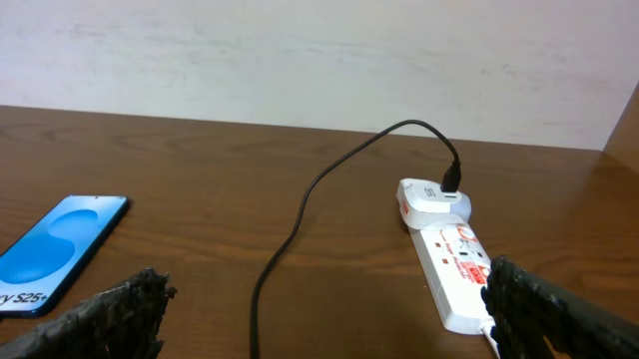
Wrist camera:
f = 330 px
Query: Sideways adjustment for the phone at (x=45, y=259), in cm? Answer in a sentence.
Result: Relative to the jaws, the side-to-side position of the phone at (x=45, y=259) is 24.8 centimetres to the left.
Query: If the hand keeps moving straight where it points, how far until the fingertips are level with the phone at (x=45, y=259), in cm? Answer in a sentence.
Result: The phone at (x=45, y=259) lies ahead of the gripper tips, along the gripper axis, by 16.1 centimetres.
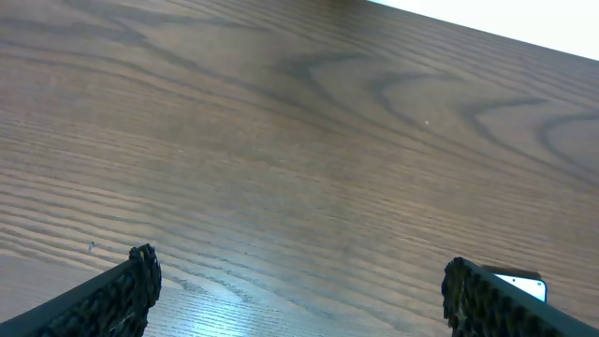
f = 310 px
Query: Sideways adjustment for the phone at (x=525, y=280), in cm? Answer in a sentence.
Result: Relative to the jaws, the side-to-side position of the phone at (x=525, y=280) is 24.1 centimetres to the right.
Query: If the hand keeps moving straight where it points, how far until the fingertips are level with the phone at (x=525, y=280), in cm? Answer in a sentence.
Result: The phone at (x=525, y=280) lies ahead of the gripper tips, along the gripper axis, by 16.8 centimetres.
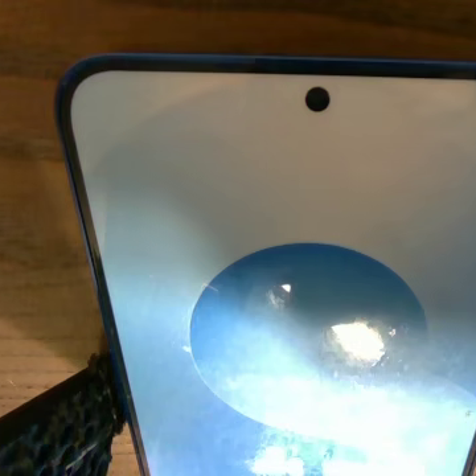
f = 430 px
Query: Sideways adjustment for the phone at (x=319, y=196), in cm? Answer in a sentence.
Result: Relative to the jaws, the side-to-side position of the phone at (x=319, y=196) is 0.4 centimetres to the right.
